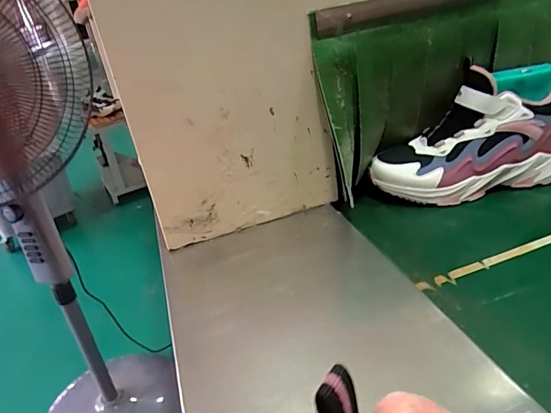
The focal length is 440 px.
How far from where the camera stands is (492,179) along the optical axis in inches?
23.43

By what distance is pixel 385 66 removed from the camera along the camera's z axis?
1.766 ft

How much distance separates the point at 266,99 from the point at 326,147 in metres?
0.107

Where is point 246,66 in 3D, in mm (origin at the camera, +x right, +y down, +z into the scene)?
(-32, -151, 466)

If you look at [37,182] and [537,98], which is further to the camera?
[37,182]

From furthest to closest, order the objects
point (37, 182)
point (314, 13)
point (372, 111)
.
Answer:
1. point (37, 182)
2. point (372, 111)
3. point (314, 13)

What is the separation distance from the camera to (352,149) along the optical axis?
0.560m

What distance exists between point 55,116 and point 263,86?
624 mm

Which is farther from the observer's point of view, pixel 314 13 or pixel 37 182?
pixel 37 182

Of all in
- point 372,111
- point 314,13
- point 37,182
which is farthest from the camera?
point 37,182

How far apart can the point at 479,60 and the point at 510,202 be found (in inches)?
7.54

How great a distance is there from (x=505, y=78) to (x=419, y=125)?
0.384 feet

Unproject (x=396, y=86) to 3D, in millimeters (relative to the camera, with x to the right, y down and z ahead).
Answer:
(152, -152, 560)

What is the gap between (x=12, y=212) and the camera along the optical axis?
2.997ft

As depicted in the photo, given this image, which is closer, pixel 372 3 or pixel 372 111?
pixel 372 3

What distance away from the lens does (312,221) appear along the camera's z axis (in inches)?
22.35

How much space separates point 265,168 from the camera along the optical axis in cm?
55.0

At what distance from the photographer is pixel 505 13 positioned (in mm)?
559

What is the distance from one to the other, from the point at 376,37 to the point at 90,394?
4.000ft

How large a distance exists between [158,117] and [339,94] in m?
0.216

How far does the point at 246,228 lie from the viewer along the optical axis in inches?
22.60

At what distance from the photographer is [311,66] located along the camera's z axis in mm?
499

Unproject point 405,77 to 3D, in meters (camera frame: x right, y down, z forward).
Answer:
(0.162, -0.162, 0.557)
